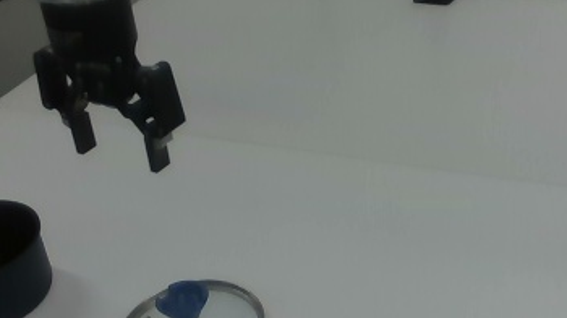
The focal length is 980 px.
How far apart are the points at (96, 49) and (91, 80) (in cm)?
5.2
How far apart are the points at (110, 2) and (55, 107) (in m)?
0.15
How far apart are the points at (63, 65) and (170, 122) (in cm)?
11.6
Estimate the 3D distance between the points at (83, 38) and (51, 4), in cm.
4.8
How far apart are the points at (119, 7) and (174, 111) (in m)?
0.10
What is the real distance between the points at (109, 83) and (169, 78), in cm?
5.4
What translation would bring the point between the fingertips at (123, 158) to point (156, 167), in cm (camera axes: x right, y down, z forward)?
3.5, 1.0, -3.4
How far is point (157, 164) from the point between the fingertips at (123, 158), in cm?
5.1
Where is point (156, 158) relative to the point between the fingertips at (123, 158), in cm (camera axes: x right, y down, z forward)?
3.6, 0.2, -3.7
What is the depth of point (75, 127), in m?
0.92
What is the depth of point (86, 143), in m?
0.94
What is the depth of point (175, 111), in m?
0.86
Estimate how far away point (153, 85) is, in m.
0.83
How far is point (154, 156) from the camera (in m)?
0.88
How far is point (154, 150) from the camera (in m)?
0.88
